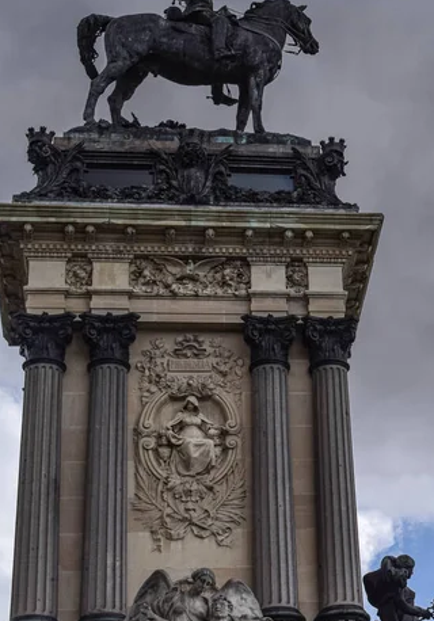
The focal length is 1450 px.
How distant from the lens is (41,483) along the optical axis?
21.1 metres

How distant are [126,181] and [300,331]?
388 cm

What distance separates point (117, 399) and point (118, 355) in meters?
0.71

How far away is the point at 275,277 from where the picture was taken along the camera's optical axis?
905 inches

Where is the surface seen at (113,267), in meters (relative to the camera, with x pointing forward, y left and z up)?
(22.85, 1.64, 0.67)

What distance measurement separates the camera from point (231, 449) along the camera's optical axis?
21876 mm

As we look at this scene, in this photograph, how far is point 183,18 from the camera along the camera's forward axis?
25.8m

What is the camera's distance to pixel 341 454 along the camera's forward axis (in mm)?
21710

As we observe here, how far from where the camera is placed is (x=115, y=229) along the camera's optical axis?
22798 mm

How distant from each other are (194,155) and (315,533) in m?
6.57

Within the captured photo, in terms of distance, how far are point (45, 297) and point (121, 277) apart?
1234 millimetres

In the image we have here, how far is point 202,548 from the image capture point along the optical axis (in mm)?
21127

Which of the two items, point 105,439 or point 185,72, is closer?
point 105,439

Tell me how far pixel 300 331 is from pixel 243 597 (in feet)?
16.8

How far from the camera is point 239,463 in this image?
71.7 feet

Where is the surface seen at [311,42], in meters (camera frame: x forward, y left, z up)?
(26.46, -1.72, 4.89)

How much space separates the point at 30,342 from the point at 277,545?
490 cm

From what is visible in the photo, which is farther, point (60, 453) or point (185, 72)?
point (185, 72)

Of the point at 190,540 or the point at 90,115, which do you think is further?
the point at 90,115

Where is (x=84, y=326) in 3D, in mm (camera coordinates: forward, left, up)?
(22345, 2040, -241)

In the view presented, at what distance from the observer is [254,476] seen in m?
21.5
